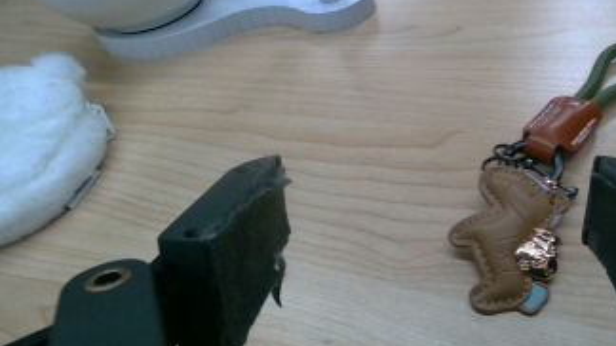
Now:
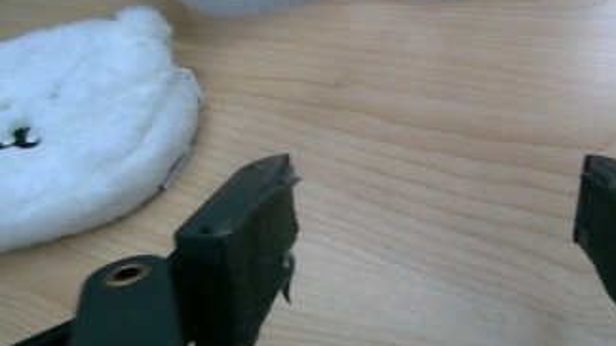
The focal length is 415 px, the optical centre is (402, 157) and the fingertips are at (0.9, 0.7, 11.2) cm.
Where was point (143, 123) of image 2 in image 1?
[49, 151]
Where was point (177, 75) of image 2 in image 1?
[87, 110]
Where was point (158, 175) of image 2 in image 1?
[63, 196]
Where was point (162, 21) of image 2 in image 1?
[76, 65]
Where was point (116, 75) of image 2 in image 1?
[26, 111]
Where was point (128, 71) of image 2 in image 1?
[37, 108]
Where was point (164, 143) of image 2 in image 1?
[69, 168]
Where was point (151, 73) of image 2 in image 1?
[59, 108]
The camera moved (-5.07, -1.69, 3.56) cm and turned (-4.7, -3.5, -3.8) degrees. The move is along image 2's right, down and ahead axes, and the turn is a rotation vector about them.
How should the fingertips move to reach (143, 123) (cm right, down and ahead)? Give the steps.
Match in image 1: (49, 151)
Lens distortion: small
Without the rotation = (49, 151) rotated by (4.7, 3.5, 3.8) degrees = (91, 96)
Parallax in x = 91 - 143 = -52 px
Pixels from centre = 91 - 402 = -311 px
Depth = (focal length * move right - pixels from centre * move ahead) / parallax = (415 * (-5.07) - (-311) * 3.56) / (-52) = (-2104.05 - (-1107.16)) / (-52) = -996.89 / (-52) = 19.2 cm
Right of the camera = (x - centre x) * depth / focal length = (143 - 402) * 19.2 / 415 = -12.0 cm
Down from the camera = (y - centre y) * depth / focal length = (123 - 157) * 19.2 / 415 = -1.6 cm
Offset = (right, down, depth) - fingertips = (-12.0, -1.6, 19.2) - (0.9, 0.7, 11.2) = (-12.9, -2.3, 8.0) cm
Between the fingers? no
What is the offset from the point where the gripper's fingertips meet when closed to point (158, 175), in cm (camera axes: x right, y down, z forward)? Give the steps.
Match in image 1: (63, 196)
Lens distortion: small
Without the rotation = (63, 196) rotated by (4.7, 3.5, 3.8) degrees = (103, 140)
Parallax in x = 103 - 158 = -55 px
Pixels from centre = 103 - 402 = -299 px
Depth = (focal length * move right - pixels from centre * move ahead) / parallax = (415 * (-5.07) - (-299) * 3.56) / (-55) = (-2104.05 - (-1064.44)) / (-55) = -1039.61 / (-55) = 18.9 cm
Right of the camera = (x - centre x) * depth / focal length = (158 - 402) * 18.9 / 415 = -11.1 cm
Down from the camera = (y - centre y) * depth / focal length = (175 - 157) * 18.9 / 415 = 0.8 cm
Offset = (right, down, depth) - fingertips = (-11.1, 0.8, 18.9) - (0.9, 0.7, 11.2) = (-12.0, 0.1, 7.7) cm
Between the fingers? no
